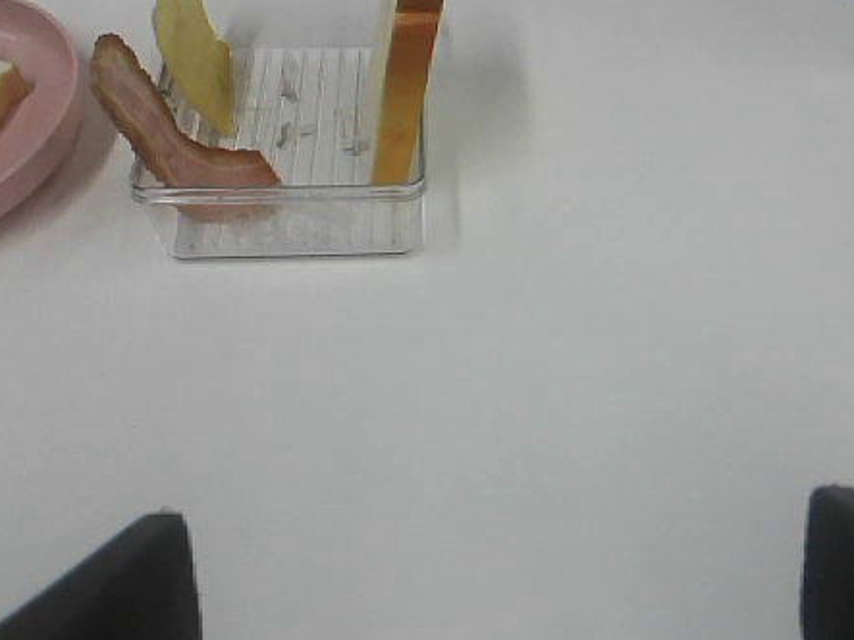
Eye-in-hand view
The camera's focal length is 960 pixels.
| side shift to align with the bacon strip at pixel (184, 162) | left 13.2 cm |
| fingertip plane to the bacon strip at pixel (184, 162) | 34.4 cm |
